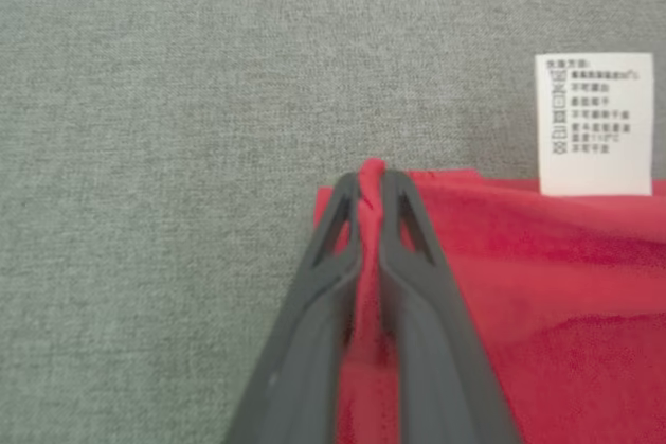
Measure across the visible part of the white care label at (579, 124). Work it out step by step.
True size ≈ 2.8 cm
Opposite edges: (538, 125), (652, 123)
Size in pixels = √((652 - 538)² + (125 - 123)²) = 114 px
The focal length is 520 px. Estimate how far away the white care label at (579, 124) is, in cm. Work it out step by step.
Distance = focal length × true size / size in pixels = 520 × 2.8 / 114 = 12.8 cm
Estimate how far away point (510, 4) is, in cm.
18.7
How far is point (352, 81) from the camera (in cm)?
16.2
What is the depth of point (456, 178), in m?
0.145
